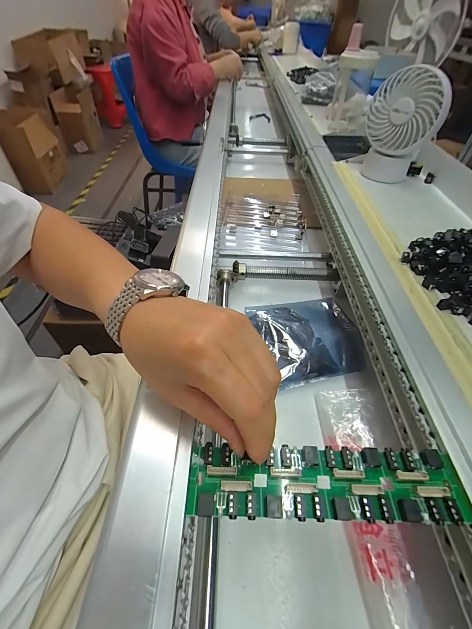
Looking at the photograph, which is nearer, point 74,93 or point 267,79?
point 267,79

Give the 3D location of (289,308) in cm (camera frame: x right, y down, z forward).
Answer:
(8.2, -1.0, 42.9)

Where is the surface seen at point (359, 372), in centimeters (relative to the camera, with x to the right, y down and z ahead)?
(15.8, 7.4, 36.0)

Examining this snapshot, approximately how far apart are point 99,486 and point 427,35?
2.046 metres

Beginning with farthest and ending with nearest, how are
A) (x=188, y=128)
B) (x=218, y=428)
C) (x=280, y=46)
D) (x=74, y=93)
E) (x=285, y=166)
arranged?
1. (x=74, y=93)
2. (x=280, y=46)
3. (x=188, y=128)
4. (x=285, y=166)
5. (x=218, y=428)

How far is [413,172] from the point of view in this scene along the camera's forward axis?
0.526 metres

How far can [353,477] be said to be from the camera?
196 millimetres

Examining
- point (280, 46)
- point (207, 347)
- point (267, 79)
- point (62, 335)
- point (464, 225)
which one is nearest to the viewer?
point (207, 347)

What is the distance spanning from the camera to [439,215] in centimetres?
40.2

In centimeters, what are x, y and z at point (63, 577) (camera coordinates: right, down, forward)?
(-17.2, 26.2, 28.0)

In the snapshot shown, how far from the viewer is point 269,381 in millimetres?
183

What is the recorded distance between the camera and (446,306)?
0.294 m

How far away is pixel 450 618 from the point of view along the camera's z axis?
203 millimetres

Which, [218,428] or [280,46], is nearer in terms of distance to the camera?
[218,428]

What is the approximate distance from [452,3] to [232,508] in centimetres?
190.9

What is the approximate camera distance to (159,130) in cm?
108.3

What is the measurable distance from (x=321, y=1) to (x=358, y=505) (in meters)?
2.151

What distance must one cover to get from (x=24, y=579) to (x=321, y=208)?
0.599 metres

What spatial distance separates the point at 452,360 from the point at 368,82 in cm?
102.0

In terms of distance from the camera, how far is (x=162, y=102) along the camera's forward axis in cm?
104.7

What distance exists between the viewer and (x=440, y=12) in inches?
47.80

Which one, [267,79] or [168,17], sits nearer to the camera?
[168,17]

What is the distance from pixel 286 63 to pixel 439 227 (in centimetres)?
178.6
